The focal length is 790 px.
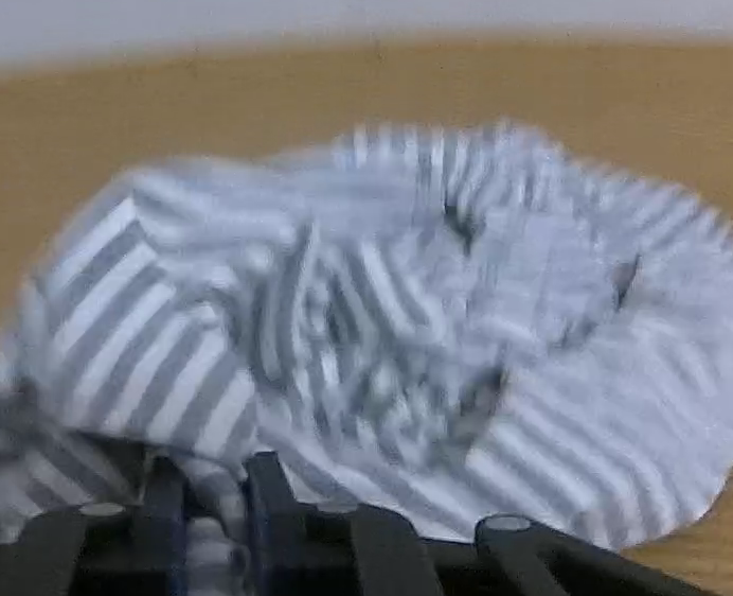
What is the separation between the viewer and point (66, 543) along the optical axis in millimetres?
88

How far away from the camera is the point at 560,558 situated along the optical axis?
0.09 metres

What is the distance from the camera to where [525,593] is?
80 millimetres

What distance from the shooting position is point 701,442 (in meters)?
0.19
